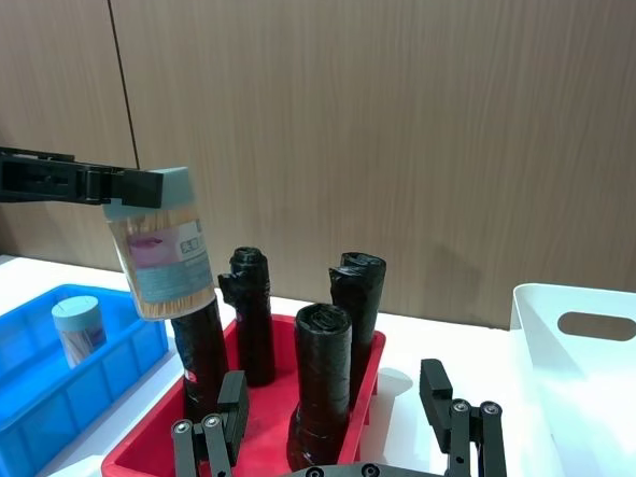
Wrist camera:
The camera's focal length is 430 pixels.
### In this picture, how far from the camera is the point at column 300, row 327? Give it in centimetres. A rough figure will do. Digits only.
31

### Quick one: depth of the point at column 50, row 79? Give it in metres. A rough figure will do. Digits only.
0.69

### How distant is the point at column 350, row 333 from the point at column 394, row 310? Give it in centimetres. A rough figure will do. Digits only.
34

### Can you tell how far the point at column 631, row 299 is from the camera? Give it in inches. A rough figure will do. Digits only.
17

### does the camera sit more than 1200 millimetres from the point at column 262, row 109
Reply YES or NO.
NO.

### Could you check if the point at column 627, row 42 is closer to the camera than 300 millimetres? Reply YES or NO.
NO.

